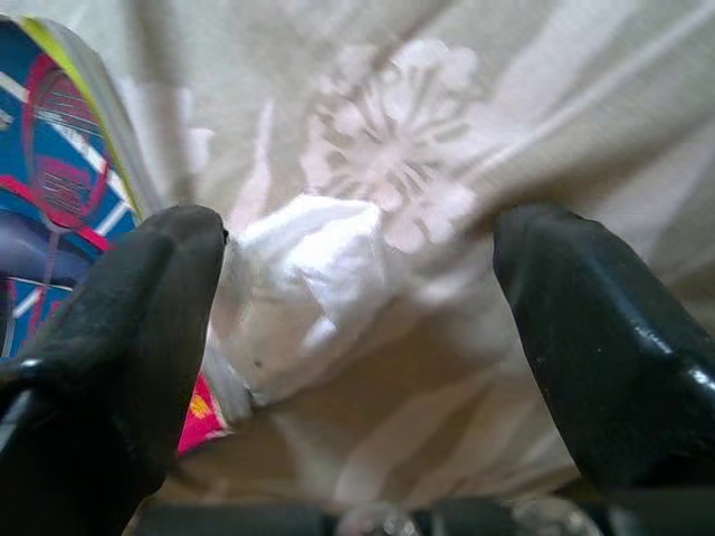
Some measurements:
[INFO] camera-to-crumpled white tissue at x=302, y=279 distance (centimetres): 10
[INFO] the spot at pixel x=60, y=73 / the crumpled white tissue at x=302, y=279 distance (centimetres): 11
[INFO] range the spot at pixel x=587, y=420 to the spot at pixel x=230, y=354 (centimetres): 8
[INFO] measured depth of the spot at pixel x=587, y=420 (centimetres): 7
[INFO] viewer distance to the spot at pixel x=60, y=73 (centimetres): 14
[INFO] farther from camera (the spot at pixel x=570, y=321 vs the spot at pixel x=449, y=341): spot at pixel x=449, y=341
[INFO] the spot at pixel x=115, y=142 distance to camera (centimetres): 13
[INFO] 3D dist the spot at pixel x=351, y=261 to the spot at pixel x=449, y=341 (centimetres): 3
